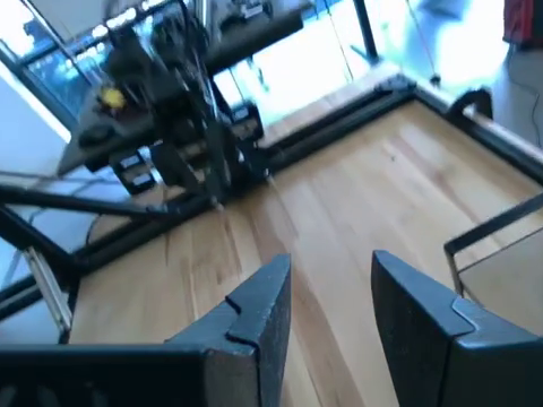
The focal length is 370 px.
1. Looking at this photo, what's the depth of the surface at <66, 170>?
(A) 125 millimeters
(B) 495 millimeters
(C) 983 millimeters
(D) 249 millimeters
C
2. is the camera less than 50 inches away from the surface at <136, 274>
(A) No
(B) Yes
B
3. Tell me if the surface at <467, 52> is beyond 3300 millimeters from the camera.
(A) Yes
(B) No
B
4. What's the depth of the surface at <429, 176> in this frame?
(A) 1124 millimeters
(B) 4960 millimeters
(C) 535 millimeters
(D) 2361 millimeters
C
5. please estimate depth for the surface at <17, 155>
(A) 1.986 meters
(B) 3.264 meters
B
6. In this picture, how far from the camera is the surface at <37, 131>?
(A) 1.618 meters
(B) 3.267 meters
B
